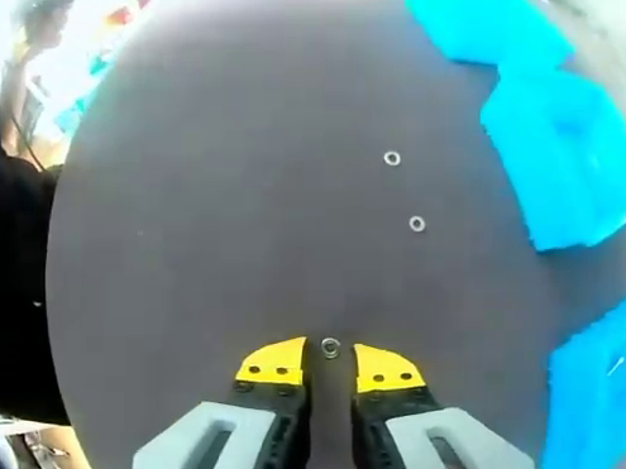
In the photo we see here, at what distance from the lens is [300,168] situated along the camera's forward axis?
148 millimetres

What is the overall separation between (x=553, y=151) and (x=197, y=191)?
0.202m

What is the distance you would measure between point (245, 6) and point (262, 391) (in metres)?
0.327

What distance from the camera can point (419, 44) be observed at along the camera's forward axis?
17.6cm

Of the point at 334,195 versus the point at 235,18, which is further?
the point at 235,18

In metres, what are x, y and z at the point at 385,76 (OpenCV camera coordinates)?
(0.051, -0.115, 0.165)

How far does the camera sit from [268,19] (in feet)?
0.635

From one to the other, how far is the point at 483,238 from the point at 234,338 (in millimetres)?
147

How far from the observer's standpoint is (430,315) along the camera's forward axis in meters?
0.124

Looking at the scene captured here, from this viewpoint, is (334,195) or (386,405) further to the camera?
(334,195)

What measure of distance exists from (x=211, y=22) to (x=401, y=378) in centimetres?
32.9

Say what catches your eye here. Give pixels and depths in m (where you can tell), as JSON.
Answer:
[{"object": "dark table", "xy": [209, 221], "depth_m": 0.143}, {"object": "tiny ring", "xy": [330, 347]}]

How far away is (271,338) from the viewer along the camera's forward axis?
12.6cm

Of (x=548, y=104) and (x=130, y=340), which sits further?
(x=130, y=340)

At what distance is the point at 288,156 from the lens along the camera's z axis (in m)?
0.151

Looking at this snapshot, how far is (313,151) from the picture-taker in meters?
0.151

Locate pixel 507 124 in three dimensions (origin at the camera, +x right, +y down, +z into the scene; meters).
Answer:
(0.122, -0.068, 0.126)

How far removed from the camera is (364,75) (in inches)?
6.53
